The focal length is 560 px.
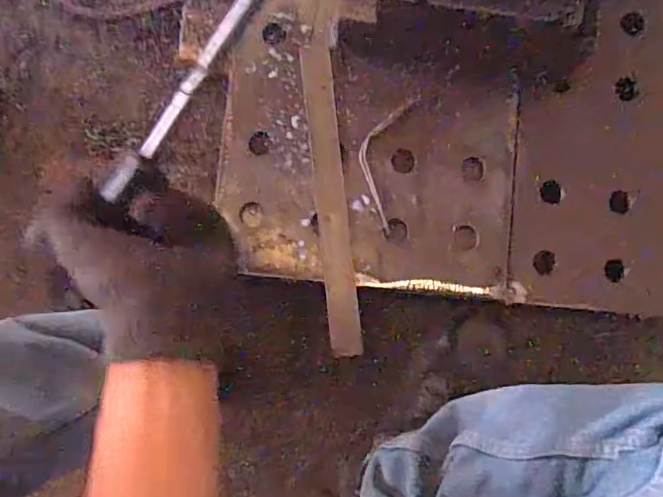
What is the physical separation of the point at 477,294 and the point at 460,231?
0.226ft

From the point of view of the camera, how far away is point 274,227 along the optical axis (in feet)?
1.889

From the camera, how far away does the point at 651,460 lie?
1.097 ft

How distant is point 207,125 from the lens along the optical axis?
57.8 centimetres

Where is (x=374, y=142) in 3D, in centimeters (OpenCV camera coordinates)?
(4.4, -10.9, 57.9)

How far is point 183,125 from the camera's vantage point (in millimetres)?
569

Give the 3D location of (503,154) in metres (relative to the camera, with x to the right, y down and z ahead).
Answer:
(0.180, -0.099, 0.588)

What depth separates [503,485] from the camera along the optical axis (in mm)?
437

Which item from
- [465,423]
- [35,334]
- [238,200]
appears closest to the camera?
[35,334]

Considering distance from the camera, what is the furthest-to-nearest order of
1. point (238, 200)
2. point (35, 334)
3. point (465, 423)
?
1. point (238, 200)
2. point (465, 423)
3. point (35, 334)

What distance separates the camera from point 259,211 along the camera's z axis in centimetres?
57.7

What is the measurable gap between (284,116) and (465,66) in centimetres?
19.4

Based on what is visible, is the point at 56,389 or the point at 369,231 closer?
the point at 56,389

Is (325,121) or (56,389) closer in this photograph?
(56,389)

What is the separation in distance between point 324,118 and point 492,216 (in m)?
0.204

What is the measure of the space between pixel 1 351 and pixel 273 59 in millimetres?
374

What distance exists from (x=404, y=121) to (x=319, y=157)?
9.5cm

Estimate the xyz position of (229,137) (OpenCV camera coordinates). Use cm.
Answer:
(-10.5, -11.5, 58.0)

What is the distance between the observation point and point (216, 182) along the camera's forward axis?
572 millimetres

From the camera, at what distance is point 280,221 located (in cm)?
57.7

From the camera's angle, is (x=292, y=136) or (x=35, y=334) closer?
(x=35, y=334)

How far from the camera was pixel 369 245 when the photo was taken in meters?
0.579

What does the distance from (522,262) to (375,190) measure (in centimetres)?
17.1
